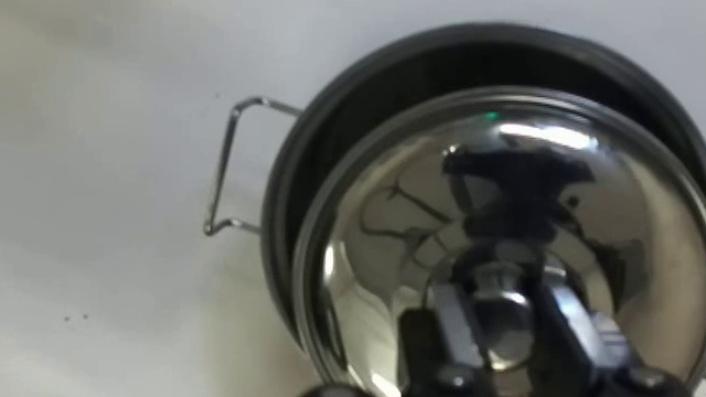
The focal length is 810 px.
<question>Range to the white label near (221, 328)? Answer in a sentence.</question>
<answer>There isn't a white label in this view.</answer>
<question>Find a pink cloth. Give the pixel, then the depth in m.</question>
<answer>I can't find the pink cloth in this picture.</answer>
<question>Please estimate how far point (606, 226) lies from the pot near (483, 33). Tell me briefly.</question>
<answer>Roughly 0.051 meters.</answer>
<question>Locate a shiny domed silver lid with one point.</question>
<answer>(638, 196)</answer>
<question>distance from camera to point (205, 176)? Tell me briefly.</question>
<answer>Roughly 0.223 meters.</answer>
